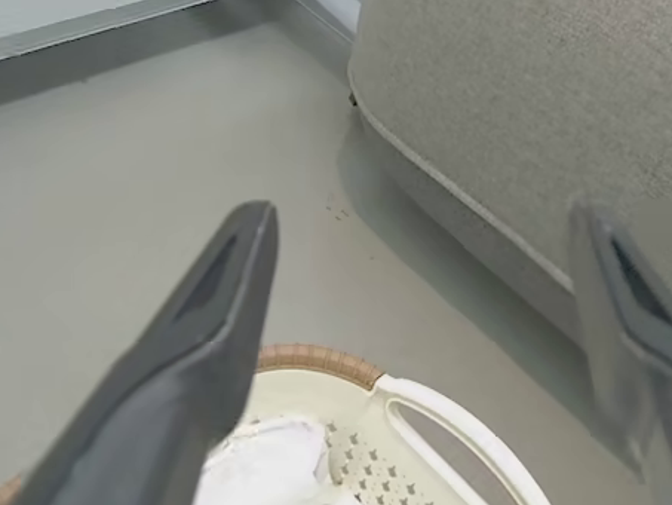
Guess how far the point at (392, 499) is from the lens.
0.400 m
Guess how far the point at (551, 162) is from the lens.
0.430 m
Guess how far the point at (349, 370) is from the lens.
0.371 m
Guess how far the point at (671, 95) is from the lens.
0.358 m
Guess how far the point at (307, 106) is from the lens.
0.742 m
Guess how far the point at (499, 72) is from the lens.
0.435 m
